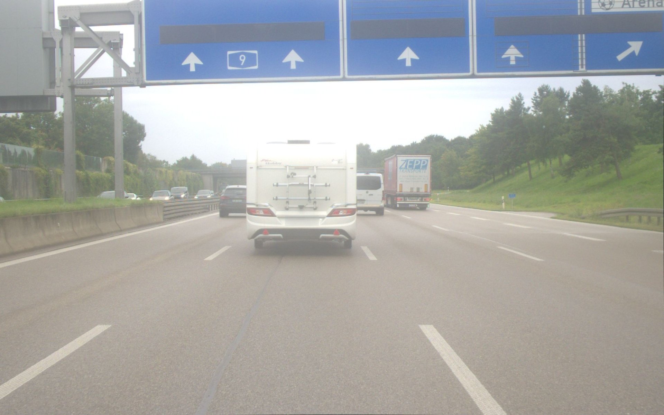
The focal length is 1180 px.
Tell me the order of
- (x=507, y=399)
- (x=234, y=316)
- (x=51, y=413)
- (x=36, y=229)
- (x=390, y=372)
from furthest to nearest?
(x=36, y=229) → (x=234, y=316) → (x=390, y=372) → (x=507, y=399) → (x=51, y=413)

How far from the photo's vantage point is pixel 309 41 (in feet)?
134

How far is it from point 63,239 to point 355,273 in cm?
1128

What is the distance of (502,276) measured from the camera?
20.2 meters

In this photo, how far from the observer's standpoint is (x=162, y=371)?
9.96m

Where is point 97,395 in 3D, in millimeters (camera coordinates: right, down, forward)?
(-1703, 1403, 8690)

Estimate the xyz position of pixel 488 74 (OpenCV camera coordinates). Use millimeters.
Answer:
(5462, -4407, 40765)

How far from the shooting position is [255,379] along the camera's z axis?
31.1ft

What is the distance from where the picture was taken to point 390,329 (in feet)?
41.7

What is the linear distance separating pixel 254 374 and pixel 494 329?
393 cm

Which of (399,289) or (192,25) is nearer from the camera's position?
(399,289)

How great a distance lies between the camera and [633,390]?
29.6ft

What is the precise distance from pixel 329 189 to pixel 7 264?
675 cm

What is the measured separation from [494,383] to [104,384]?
9.87 ft

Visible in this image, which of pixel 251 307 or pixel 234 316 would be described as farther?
pixel 251 307

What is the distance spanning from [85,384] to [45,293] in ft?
25.9

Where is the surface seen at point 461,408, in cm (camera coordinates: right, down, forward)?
(92, 143, 830)

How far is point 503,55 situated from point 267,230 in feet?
59.9

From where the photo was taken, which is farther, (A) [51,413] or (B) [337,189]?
(B) [337,189]

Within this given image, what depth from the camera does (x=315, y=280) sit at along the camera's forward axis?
63.4 feet

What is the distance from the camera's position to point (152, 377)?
31.1 feet

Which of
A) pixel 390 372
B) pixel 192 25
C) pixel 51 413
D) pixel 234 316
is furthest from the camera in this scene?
pixel 192 25

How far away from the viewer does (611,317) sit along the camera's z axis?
13978 mm
